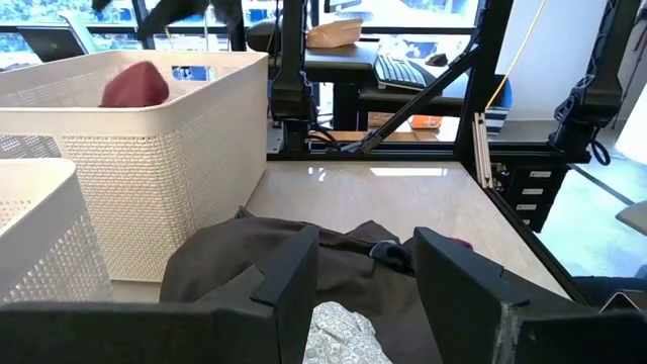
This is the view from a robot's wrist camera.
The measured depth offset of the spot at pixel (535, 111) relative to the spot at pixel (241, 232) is 2.942 m.
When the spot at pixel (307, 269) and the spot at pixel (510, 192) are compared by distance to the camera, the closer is the spot at pixel (307, 269).
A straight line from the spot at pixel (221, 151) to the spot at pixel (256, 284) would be 0.369 m long.
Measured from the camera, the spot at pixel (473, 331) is 0.066 m away.
